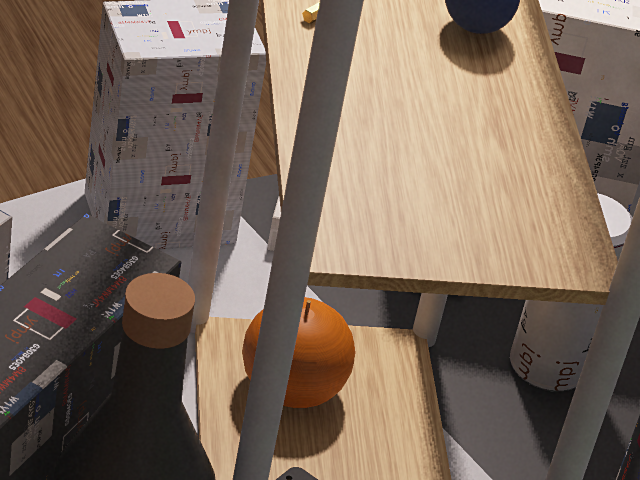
In this picture, how far from the camera is the box near (163, 118) in m? Reply in plain English.
=> Around 1.23 meters.
Estimate how far from the lens the spot at (88, 107) is. In m, please. Reply in plain English.
=> Maybe 2.99 meters.
Can you tell how much farther the camera is from the spot at (153, 125) than from the spot at (394, 44) in m? Reply in plain English.
=> 0.25 meters.
Say how far the box near (163, 118) is from the spot at (394, 44). In m, please. Reply in plain English.
=> Estimated: 0.28 meters.
How far apart, point to point, are the spot at (593, 176) and the spot at (395, 368) in m? Reply in plain English.
=> Close to 0.19 meters.
The spot at (295, 273) to the spot at (88, 107), how far in m? Reply in plain English.
=> Around 2.21 meters.
